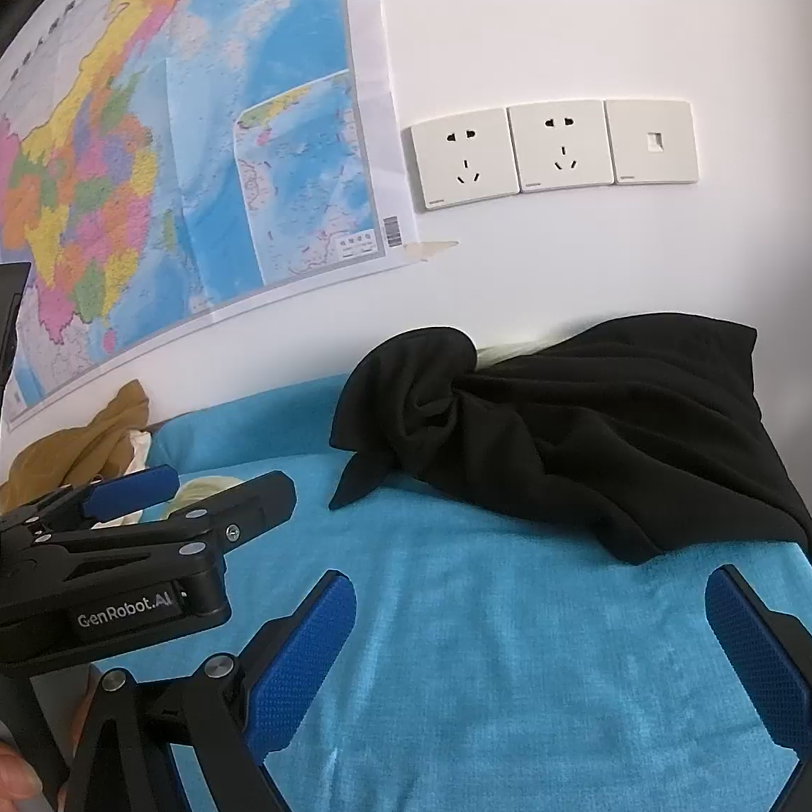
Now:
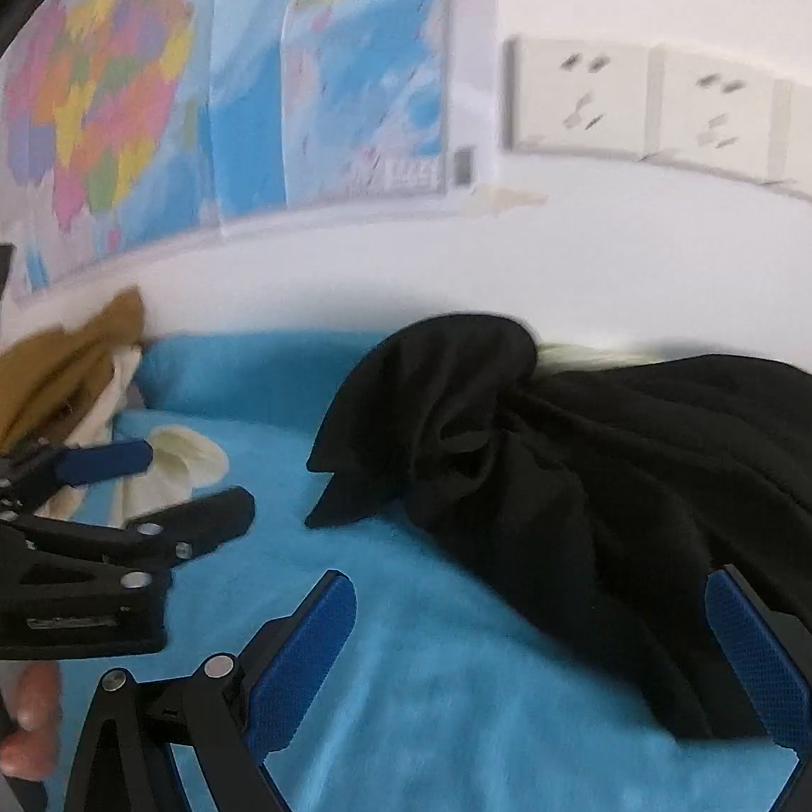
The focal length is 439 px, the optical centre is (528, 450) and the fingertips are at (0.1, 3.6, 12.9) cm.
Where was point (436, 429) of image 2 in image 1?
[413, 404]
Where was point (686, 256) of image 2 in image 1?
[569, 254]
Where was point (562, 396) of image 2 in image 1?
[498, 371]
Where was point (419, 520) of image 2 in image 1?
[414, 474]
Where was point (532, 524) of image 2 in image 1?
[491, 448]
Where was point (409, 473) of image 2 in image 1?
[401, 433]
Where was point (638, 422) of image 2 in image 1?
[555, 374]
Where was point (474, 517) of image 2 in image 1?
[451, 459]
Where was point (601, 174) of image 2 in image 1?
[492, 213]
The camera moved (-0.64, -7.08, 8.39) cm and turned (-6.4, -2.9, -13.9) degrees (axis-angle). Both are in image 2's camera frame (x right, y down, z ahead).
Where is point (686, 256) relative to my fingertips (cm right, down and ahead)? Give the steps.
Match in image 1: (569, 254)
Lens distortion: too large to triangulate
Estimated depth ≈ 26.5 cm
Right of the camera ≈ 10.9 cm
Down from the camera ≈ -13.3 cm
From the fingertips = (right, down, depth) - fingertips = (10.9, -13.3, 26.5) - (0.1, 3.6, 12.9) = (10.8, -16.9, 13.6) cm
Between the fingers? no
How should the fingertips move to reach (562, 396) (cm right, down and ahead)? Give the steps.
Match in image 1: (498, 371)
Lens distortion: small
With the camera's turn undone = (498, 371) rotated by (6.4, 2.9, 13.9) degrees = (546, 317)
Shift in y = 317 - 396 = -79 px
Pixels from centre = 317 - 450 = -133 px
Depth = (focal length · move down - pixels from centre · move ahead) / shift = (439 · (-7.08) - (-133) · 8.39) / (-79) = (-3108.12 - (-1115.87)) / (-79) = -1992.25 / (-79) = 25.2 cm
Right of the camera = (x - centre x) · depth / focal length = (562 - 528) · 25.2 / 439 = 2.0 cm
Down from the camera = (y - centre y) · depth / focal length = (396 - 450) · 25.2 / 439 = -3.1 cm
From the fingertips = (right, down, depth) - fingertips = (2.0, -3.1, 25.2) - (0.1, 3.6, 12.9) = (1.9, -6.7, 12.3) cm
Between the fingers? no
